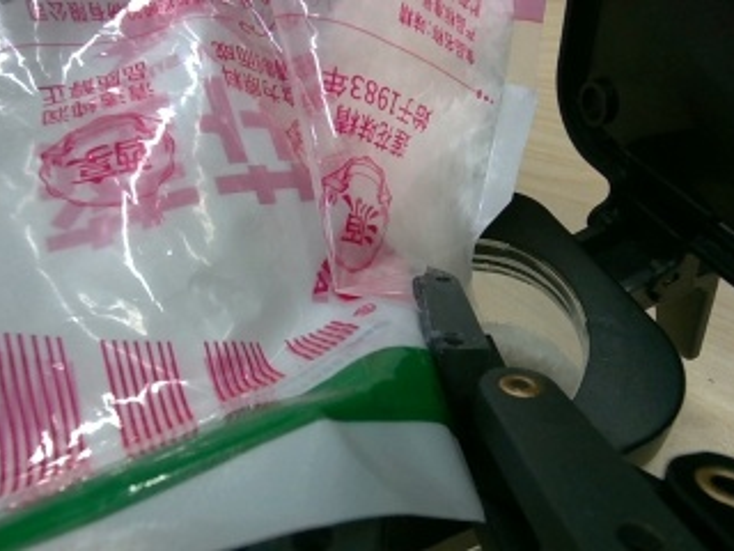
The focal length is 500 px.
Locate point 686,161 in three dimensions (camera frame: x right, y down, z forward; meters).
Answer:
(0.061, -0.022, 0.094)

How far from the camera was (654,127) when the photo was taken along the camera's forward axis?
3.92 inches

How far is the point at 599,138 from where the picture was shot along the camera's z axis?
0.376 feet

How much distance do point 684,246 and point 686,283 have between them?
0.034ft

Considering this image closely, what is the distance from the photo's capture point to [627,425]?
87 mm

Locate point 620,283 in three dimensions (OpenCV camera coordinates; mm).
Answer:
(55, 2, 107)

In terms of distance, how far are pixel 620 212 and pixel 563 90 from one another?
3.2 centimetres

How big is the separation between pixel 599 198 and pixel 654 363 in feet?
0.49

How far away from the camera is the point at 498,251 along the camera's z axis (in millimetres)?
115

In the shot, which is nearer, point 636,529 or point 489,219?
point 636,529

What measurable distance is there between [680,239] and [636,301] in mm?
15

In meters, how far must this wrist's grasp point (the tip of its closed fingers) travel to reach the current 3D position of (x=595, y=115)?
0.06

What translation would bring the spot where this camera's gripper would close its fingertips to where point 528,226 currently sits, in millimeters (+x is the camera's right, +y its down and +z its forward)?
(31, -18, 9)

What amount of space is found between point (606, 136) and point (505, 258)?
3.5cm

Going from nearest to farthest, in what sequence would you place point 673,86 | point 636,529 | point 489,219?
point 636,529 → point 673,86 → point 489,219

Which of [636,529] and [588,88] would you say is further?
[588,88]

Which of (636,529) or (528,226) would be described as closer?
(636,529)

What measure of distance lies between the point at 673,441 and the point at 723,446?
13mm

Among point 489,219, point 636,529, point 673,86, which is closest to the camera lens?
point 636,529

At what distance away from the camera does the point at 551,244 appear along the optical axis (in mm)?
116

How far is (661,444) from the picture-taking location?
0.09 m

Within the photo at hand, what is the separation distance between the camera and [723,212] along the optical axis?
0.295 feet

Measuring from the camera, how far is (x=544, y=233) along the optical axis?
0.389 ft

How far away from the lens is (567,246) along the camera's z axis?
0.375 feet

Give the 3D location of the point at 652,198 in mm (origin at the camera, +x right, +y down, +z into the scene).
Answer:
(60, -16, 105)
